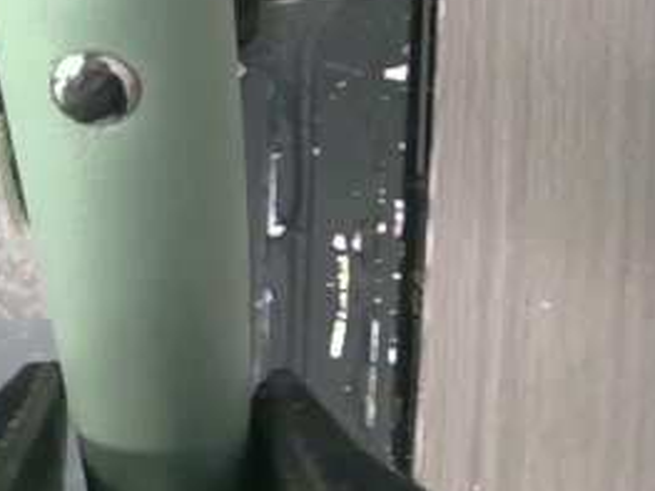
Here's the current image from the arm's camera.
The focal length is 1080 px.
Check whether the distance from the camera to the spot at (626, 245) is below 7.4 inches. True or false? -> False.
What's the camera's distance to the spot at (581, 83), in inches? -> It's 16.2 inches away.
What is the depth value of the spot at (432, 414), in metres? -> Maybe 0.437 metres.
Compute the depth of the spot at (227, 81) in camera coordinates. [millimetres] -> It's about 89 millimetres away.
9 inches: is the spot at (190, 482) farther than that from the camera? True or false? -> False.
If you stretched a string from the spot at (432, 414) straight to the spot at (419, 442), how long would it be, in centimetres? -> ~1.3 centimetres
